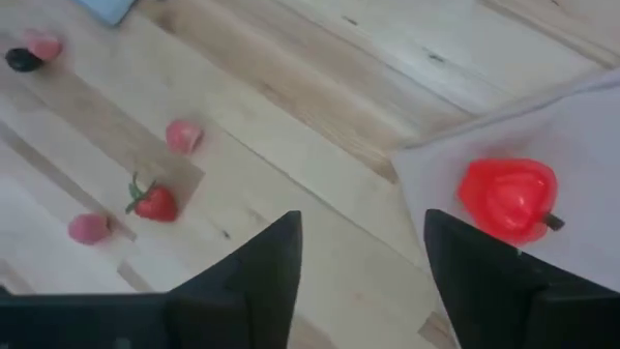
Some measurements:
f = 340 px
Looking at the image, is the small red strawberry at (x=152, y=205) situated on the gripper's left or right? left
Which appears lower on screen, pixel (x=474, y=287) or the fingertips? pixel (x=474, y=287)
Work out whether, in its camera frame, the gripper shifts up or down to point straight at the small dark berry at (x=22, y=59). up
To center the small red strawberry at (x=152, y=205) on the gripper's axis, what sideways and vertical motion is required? 165 millimeters left, 79 millimeters down
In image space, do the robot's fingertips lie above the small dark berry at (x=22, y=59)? no
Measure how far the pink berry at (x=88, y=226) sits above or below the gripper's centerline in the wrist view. 106 millimeters down
